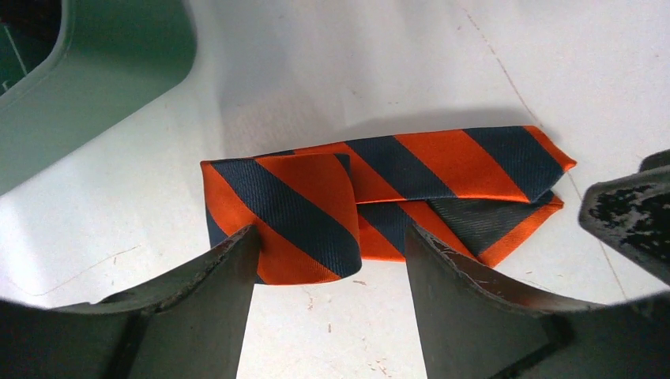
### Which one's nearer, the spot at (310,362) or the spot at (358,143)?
the spot at (358,143)

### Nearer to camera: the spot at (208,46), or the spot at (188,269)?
the spot at (188,269)

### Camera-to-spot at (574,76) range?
approx. 15.0 cm

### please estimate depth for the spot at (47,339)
approx. 4.3 cm

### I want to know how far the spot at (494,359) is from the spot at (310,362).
approx. 17.7 cm

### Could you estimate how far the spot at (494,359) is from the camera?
approx. 6.6 cm

